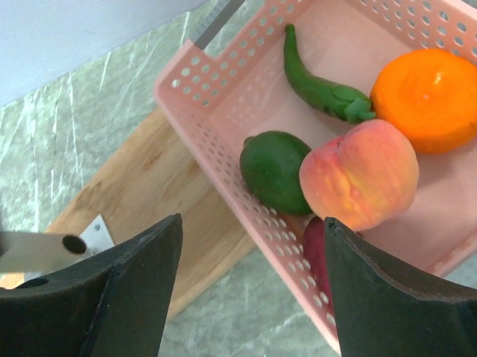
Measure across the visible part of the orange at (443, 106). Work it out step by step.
Real size ≈ 8.0 cm
Opposite edges: (392, 61), (476, 135)
Apparent size = √((476 - 392)² + (135 - 61)²) = 112 px
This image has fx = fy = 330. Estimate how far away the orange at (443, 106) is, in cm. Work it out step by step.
Depth = focal length · real size / apparent size = 330 · 8.0 / 112 = 23.6 cm
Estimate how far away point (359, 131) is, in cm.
21.5
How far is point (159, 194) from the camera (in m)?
0.386
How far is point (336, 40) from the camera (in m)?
0.332
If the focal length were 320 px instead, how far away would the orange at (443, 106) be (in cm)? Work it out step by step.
Depth = focal length · real size / apparent size = 320 · 8.0 / 112 = 22.9 cm
